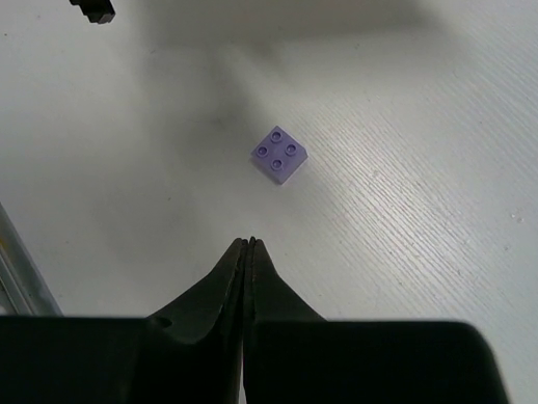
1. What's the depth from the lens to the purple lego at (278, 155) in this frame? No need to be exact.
Its depth is about 0.32 m.
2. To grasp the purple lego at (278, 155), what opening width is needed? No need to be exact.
About 0.04 m.
